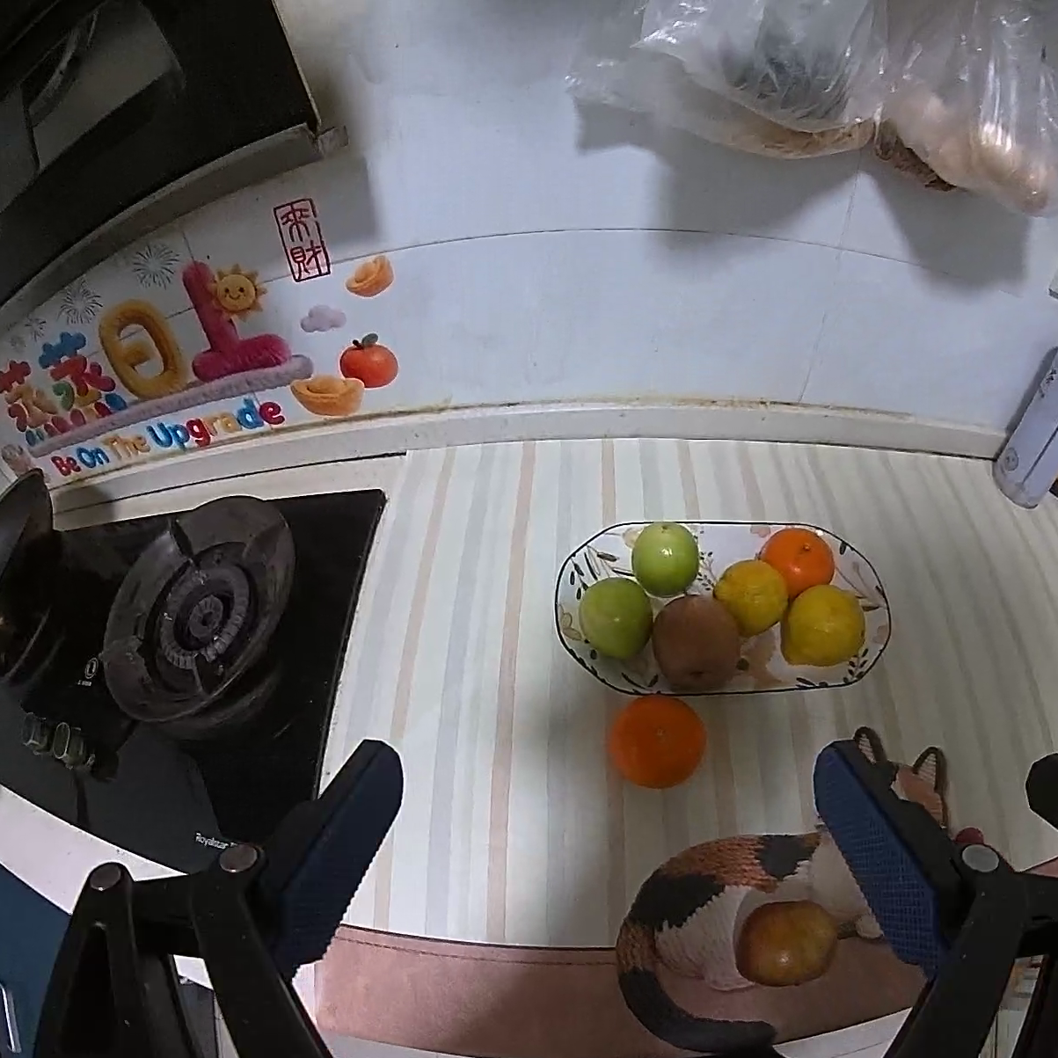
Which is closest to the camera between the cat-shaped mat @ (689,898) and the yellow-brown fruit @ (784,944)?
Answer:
The yellow-brown fruit
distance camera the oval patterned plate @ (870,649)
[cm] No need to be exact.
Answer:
40 cm
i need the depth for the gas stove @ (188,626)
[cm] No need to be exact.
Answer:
41 cm
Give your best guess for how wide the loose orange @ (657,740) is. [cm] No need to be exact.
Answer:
6 cm
